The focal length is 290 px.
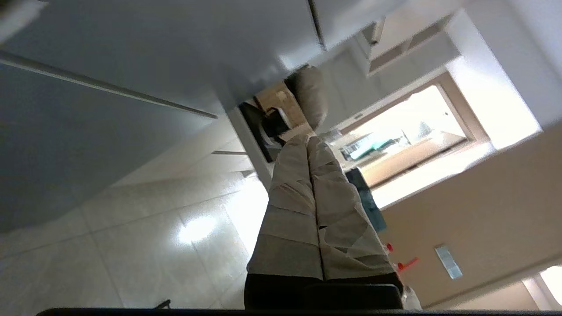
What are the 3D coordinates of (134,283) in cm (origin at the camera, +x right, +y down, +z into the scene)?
(-63.4, 53.2, 123.9)

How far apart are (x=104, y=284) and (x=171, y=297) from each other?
0.353 m

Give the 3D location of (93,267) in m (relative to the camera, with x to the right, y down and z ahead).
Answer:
(-0.730, 0.416, 1.114)

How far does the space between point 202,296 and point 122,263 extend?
529 mm

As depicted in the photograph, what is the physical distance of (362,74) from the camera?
2.330 metres

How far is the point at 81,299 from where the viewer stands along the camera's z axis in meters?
1.014

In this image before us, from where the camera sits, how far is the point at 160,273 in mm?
1388

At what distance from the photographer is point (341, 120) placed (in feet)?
7.653

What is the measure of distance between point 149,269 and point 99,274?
246 millimetres

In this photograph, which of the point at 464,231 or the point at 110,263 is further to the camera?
the point at 464,231

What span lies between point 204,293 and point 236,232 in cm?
65.7

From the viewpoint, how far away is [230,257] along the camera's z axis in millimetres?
2022

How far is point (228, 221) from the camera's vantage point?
2191 mm

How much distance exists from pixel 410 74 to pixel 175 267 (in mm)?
2173

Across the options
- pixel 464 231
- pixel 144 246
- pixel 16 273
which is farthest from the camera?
pixel 464 231

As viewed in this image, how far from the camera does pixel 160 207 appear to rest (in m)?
1.589

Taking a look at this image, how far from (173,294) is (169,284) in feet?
0.164

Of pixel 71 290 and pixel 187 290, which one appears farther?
pixel 187 290

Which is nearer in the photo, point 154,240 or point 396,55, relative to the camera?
point 154,240

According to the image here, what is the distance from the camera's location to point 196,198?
6.318 ft

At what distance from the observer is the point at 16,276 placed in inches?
34.20

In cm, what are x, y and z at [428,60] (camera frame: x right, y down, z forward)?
(117.7, -80.2, 226.8)

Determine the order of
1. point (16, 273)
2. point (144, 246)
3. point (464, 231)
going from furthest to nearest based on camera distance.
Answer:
1. point (464, 231)
2. point (144, 246)
3. point (16, 273)
